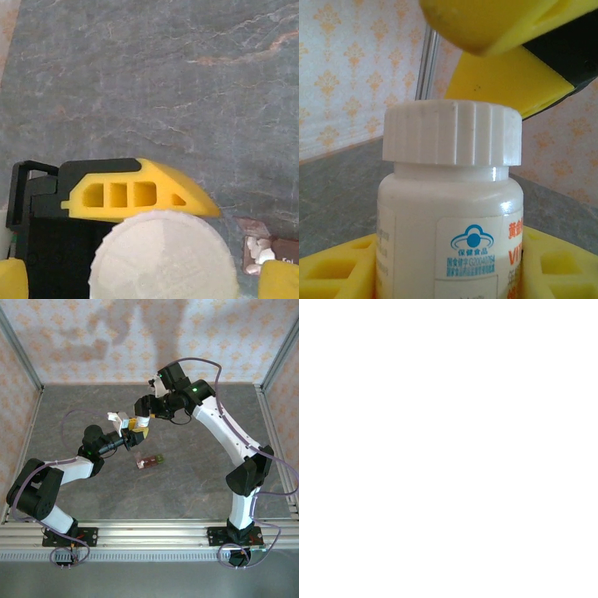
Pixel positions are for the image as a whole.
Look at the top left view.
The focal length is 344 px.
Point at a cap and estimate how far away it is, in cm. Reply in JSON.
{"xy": [164, 284], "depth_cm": 9.2}
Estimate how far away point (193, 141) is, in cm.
38.8
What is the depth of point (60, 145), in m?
0.51
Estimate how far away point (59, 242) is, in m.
0.17
